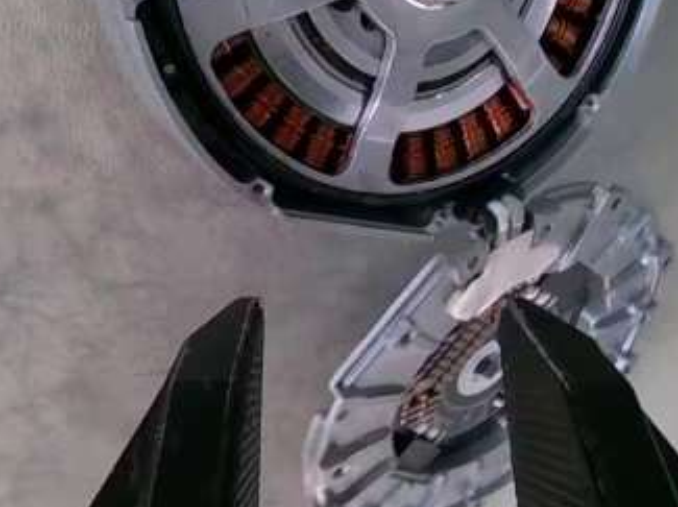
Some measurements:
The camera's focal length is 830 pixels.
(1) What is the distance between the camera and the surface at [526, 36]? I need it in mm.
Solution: 139
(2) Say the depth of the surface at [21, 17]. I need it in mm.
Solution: 117
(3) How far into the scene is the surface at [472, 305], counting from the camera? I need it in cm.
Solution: 15.7
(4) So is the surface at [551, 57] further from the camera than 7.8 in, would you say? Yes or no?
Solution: No.
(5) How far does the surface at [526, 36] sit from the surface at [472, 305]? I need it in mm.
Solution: 50
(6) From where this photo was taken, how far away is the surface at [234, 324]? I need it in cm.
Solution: 9.4
